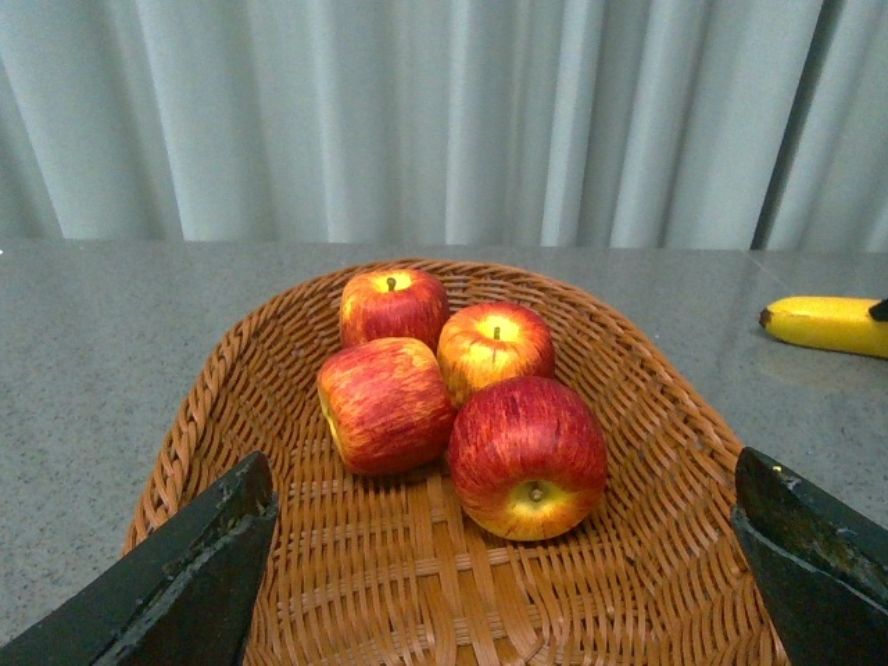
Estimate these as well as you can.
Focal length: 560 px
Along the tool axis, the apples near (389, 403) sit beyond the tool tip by 13.1 cm.
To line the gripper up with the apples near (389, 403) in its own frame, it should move 3.4 cm left and 8.4 cm down.
